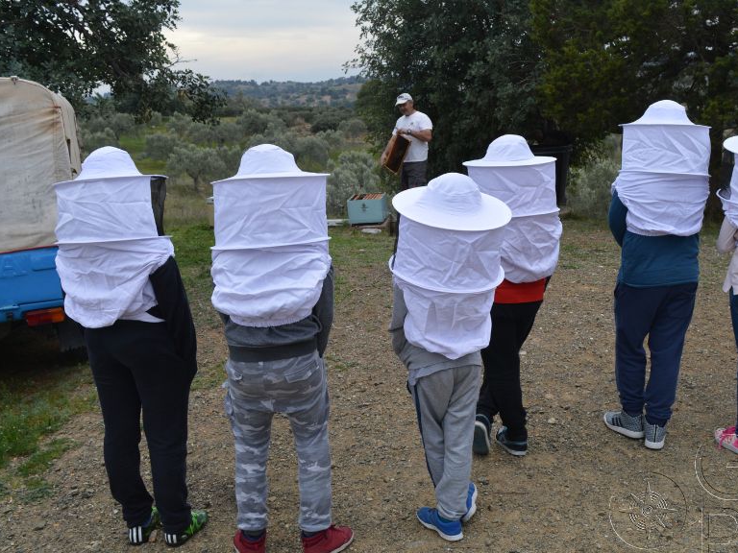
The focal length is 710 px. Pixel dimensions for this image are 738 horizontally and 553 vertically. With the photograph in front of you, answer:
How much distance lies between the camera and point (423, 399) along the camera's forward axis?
3408mm

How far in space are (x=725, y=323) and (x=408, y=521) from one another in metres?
4.47

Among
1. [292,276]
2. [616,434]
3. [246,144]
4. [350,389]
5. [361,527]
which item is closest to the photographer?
[292,276]

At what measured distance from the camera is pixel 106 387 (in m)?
3.52

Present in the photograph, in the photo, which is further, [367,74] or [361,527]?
[367,74]

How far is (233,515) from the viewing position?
154 inches

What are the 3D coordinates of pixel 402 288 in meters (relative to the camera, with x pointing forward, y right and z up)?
(3.36, 0.16, -0.06)

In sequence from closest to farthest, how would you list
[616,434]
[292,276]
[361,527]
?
[292,276]
[361,527]
[616,434]

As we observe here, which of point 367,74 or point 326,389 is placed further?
point 367,74

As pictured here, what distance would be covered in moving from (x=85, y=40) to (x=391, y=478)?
815 cm

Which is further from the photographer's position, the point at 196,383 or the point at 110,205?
the point at 196,383

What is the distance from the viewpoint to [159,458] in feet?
11.6

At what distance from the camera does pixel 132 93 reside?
415 inches

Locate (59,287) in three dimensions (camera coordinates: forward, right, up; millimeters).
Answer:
(5736, -2441, -87)

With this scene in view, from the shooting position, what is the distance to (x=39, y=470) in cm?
459

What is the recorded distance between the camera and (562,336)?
653 cm

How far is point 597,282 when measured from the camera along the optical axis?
27.2ft

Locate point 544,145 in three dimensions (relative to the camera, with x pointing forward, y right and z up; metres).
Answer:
(14.74, 3.71, 2.78)

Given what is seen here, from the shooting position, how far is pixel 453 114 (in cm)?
1497

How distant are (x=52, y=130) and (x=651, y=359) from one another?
4927 millimetres

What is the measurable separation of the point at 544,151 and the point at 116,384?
12542 millimetres

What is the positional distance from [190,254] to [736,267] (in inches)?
340

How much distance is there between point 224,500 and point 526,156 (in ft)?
8.59
